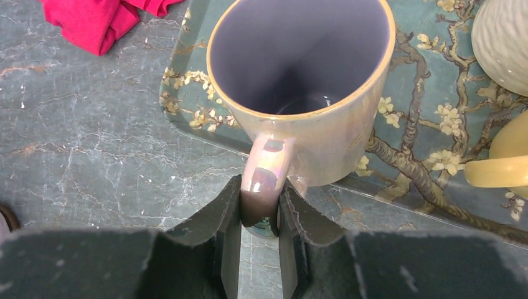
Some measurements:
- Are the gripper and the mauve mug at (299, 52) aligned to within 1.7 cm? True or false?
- False.
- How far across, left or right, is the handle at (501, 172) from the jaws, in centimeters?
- For the fingers to line up with the handle at (501, 172), the hand should shift 11.4 cm to the right.
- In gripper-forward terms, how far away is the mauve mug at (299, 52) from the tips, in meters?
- For the fingertips to be even with the mauve mug at (299, 52), the arm must advance 0.075 m.
